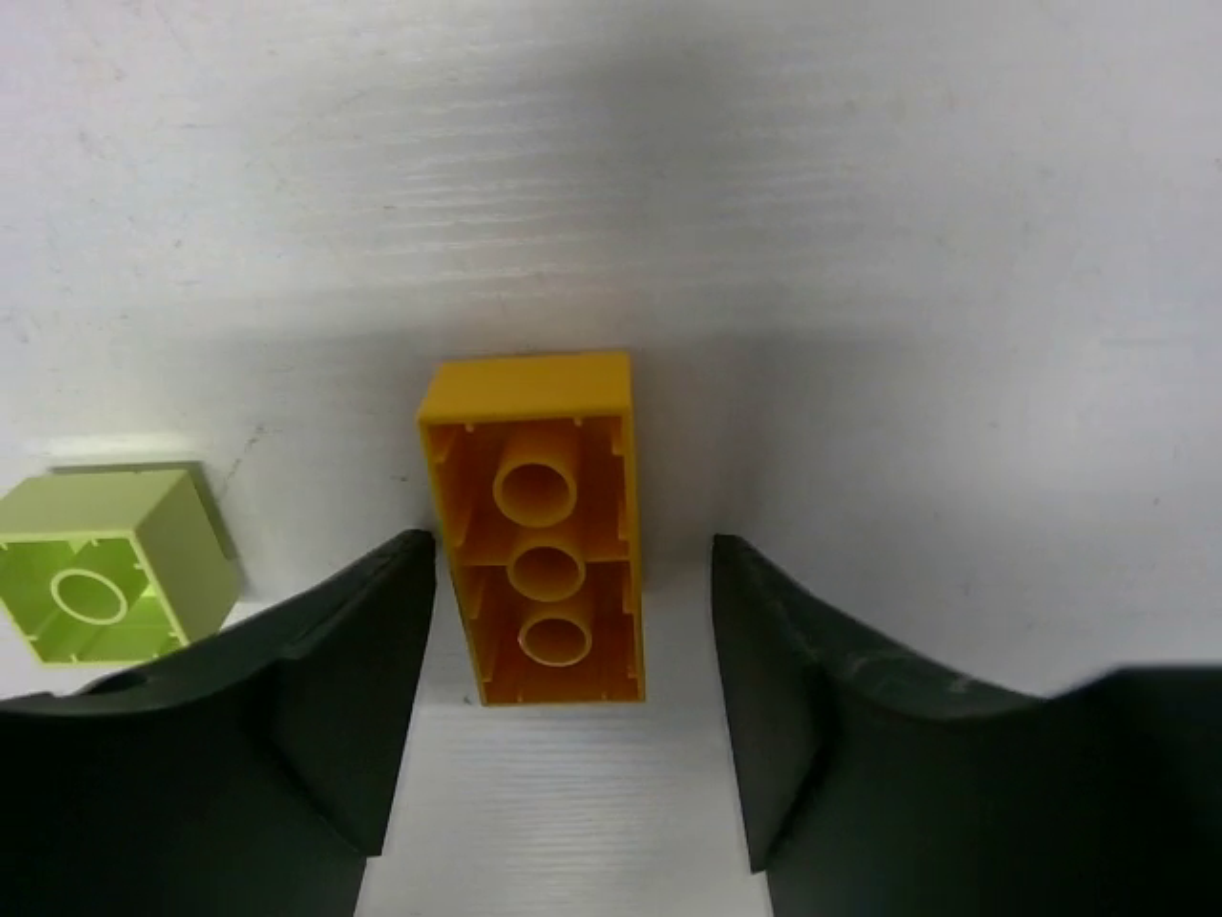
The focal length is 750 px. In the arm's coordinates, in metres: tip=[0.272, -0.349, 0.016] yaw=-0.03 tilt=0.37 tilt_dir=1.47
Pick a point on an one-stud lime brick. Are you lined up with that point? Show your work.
One-stud lime brick: pixel (117, 572)
Going straight down, the gripper lands at: (569, 550)
Gap right in the picture ≈ -0.079 m
Gap up in the picture ≈ 0.008 m (measured in the arm's xy plane; from this camera angle, the point appears below the landing spot)
Picture right, in the arm's axes = (cos(yaw), sin(yaw)) = (cos(-0.03), sin(-0.03)) = (1.000, -0.030)
Picture up, in the arm's axes = (-sin(yaw), cos(yaw)) = (0.030, 1.000)
Move = gap right * picture right + gap up * picture up = -0.079 * (1.000, -0.030) + 0.008 * (0.030, 1.000) = (-0.079, 0.010) m
Goal = tip + move = (0.272, -0.349) + (-0.079, 0.010) = (0.193, -0.339) m
Length of the move = sqrt((-0.079)^2 + 0.010^2) = 0.080 m
Lined up (within 0.02 m)? 0.080 >= 0.02, so no
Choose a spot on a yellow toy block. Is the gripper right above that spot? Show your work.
Yellow toy block: pixel (524, 434)
Going straight down, the gripper lands at: (569, 550)
Gap right in the picture ≈ -0.006 m
Gap up in the picture ≈ 0.034 m
Picture right, in the arm's axes = (cos(yaw), sin(yaw)) = (cos(-0.03), sin(-0.03)) = (1.000, -0.030)
Picture up, in the arm's axes = (-sin(yaw), cos(yaw)) = (0.030, 1.000)
Move = gap right * picture right + gap up * picture up = -0.006 * (1.000, -0.030) + 0.034 * (0.030, 1.000) = (-0.005, 0.034) m
Goal = tip + move = (0.272, -0.349) + (-0.005, 0.034) = (0.267, -0.315) m
Length of the move = sqrt((-0.005)^2 + 0.034^2) = 0.034 m
Lined up (within 0.02 m)? 0.034 >= 0.02, so no
